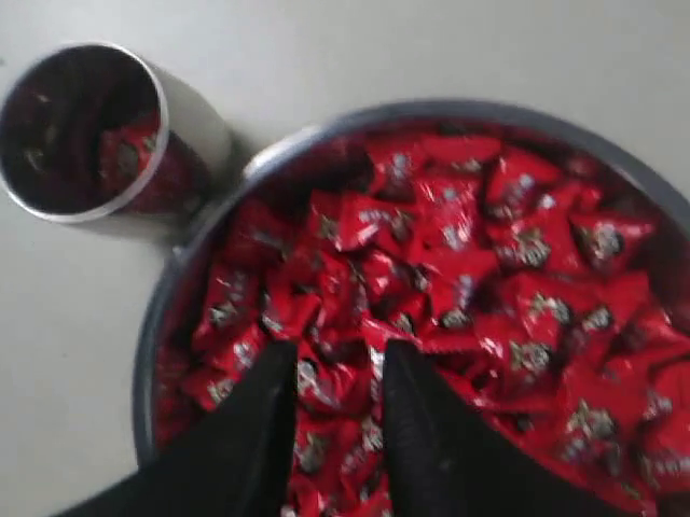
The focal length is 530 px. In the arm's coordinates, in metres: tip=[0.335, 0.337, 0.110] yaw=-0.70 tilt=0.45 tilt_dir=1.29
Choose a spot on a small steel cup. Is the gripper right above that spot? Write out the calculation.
Small steel cup: pixel (87, 91)
Where the gripper would land: (383, 327)
Error right in the picture ≈ -0.114 m
Error up in the picture ≈ 0.091 m
Picture right, in the arm's axes = (cos(yaw), sin(yaw)) = (cos(-0.70), sin(-0.70)) = (0.765, -0.644)
Picture up, in the arm's axes = (-sin(yaw), cos(yaw)) = (0.644, 0.765)
Move = error right · picture right + error up · picture up = -0.114 · (0.765, -0.644) + 0.091 · (0.644, 0.765) = (-0.029, 0.143) m
Target = tip + move = (0.335, 0.337) + (-0.029, 0.143) = (0.306, 0.480) m
Distance to move = √((-0.029)² + 0.143²) = 0.146 m
Lined up (within 0.02 m)? 0.146 ≥ 0.02, so no
